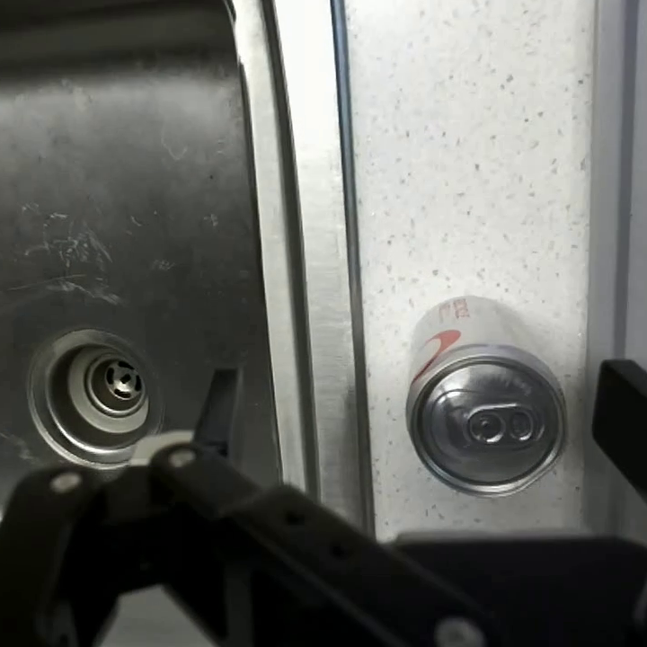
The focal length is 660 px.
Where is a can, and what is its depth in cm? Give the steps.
Position in the image: (483, 398)
Edge pixels: (410, 438), (541, 360)
Span in pixels = √((541 − 410)² + (438 − 360)²) = 152 px
Actual span ≈ 5.4 cm
Distance from the camera = focal length × actual span / span in pixels = 660 × 5.4 / 152 = 23.4 cm
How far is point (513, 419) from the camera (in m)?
0.232
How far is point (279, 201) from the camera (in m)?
0.334
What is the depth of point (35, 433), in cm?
54.8
